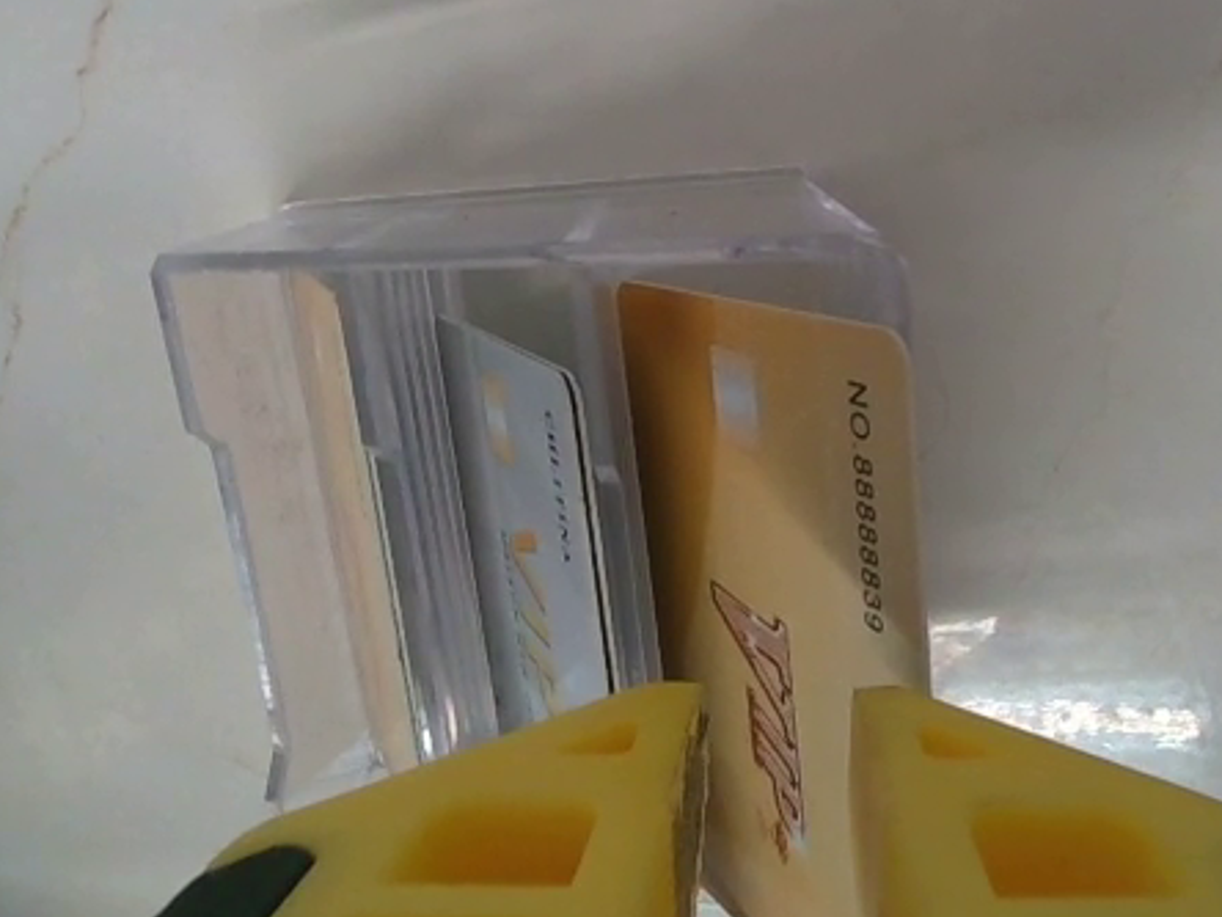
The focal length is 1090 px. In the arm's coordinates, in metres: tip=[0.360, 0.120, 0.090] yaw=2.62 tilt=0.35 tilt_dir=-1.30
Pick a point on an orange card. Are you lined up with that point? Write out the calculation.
Orange card: pixel (783, 513)
Going straight down, the gripper lands at: (822, 637)
Offset right in the image ≈ -0.006 m
Offset up in the image ≈ 0.012 m
Image right, in the arm's axes = (cos(yaw), sin(yaw)) = (cos(2.62), sin(2.62)) = (-0.867, 0.498)
Image up, in the arm's axes = (-sin(yaw), cos(yaw)) = (-0.498, -0.867)
Move = offset right × image right + offset up × image up = -0.006 × (-0.867, 0.498) + 0.012 × (-0.498, -0.867) = (-0.001, -0.013) m
Target = tip + move = (0.360, 0.120) + (-0.001, -0.013) = (0.359, 0.107) m
Distance to move = √((-0.001)² + (-0.013)²) = 0.013 m
Lined up (within 0.02 m)? 0.013 < 0.02, so yes
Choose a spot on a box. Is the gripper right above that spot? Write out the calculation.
Box: pixel (438, 279)
Going straight down, the gripper lands at: (822, 637)
Offset right in the image ≈ -0.061 m
Offset up in the image ≈ 0.030 m
Image right, in the arm's axes = (cos(yaw), sin(yaw)) = (cos(2.62), sin(2.62)) = (-0.867, 0.498)
Image up, in the arm's axes = (-sin(yaw), cos(yaw)) = (-0.498, -0.867)
Move = offset right × image right + offset up × image up = -0.061 × (-0.867, 0.498) + 0.030 × (-0.498, -0.867) = (0.038, -0.056) m
Target = tip + move = (0.360, 0.120) + (0.038, -0.056) = (0.398, 0.064) m
Distance to move = √(0.038² + (-0.056)²) = 0.068 m
Lined up (within 0.02 m)? 0.068 ≥ 0.02, so no
